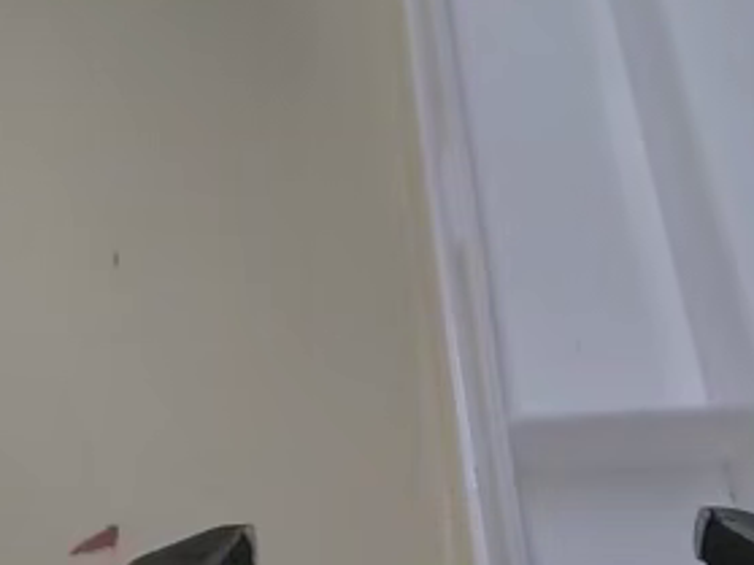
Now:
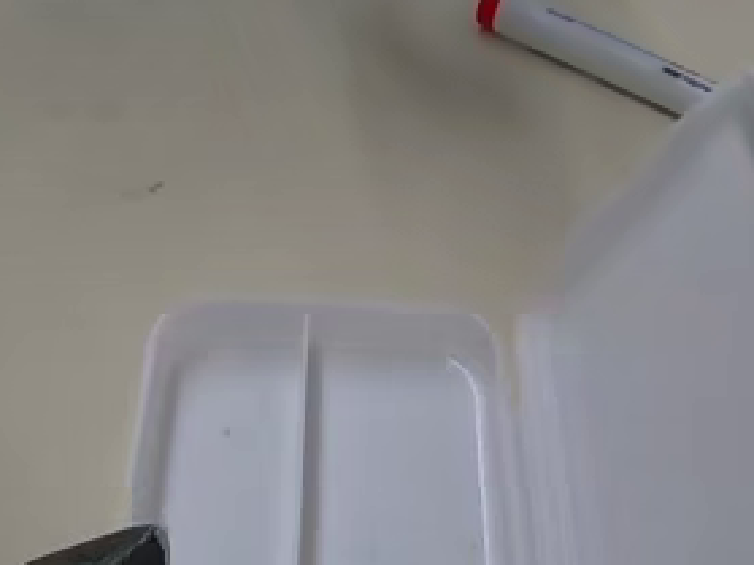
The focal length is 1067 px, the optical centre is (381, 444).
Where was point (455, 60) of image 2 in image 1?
out of view
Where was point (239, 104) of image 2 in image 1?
out of view
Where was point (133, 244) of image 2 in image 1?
out of view
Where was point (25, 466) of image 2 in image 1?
out of view
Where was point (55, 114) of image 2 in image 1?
out of view
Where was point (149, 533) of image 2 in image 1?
on the gripper
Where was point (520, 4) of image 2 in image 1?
out of view
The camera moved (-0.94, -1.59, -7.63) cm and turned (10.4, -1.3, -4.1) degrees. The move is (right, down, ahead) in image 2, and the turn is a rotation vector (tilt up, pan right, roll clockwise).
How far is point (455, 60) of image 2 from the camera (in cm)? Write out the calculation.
Same point in image 1: out of view, so can't triangulate
Depth: about 35.3 cm
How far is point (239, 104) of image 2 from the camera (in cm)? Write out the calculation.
Same point in image 1: out of view, so can't triangulate
Depth: about 33.0 cm
